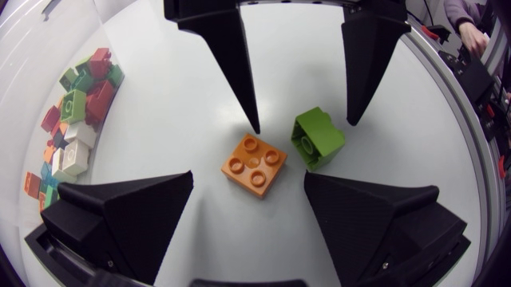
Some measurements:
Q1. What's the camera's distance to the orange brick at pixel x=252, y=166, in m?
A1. 0.111

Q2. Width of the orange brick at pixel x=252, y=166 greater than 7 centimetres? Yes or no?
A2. No.

